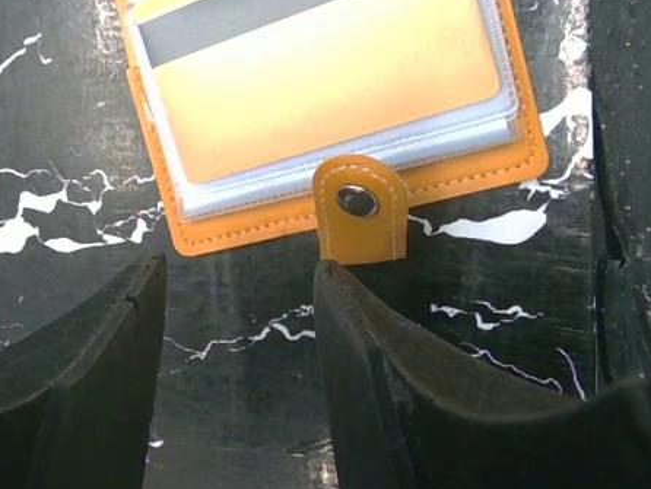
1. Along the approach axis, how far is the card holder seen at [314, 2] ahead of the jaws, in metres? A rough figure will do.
0.06 metres
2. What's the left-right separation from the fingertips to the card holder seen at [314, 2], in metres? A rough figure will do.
right: 0.02 metres
